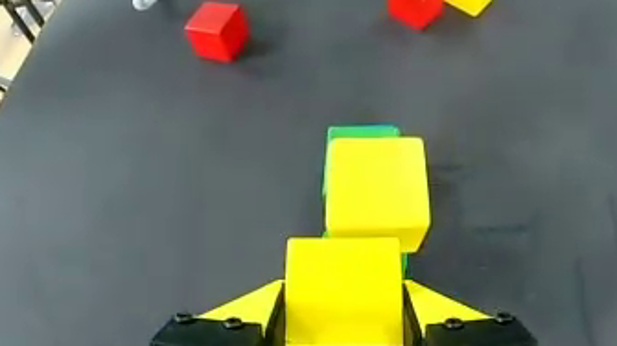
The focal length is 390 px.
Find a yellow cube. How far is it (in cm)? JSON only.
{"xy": [376, 177], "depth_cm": 11.5}
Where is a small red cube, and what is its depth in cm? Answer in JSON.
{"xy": [218, 28], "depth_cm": 23.6}
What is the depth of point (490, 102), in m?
0.24
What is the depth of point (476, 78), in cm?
24.7
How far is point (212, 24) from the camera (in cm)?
23.8
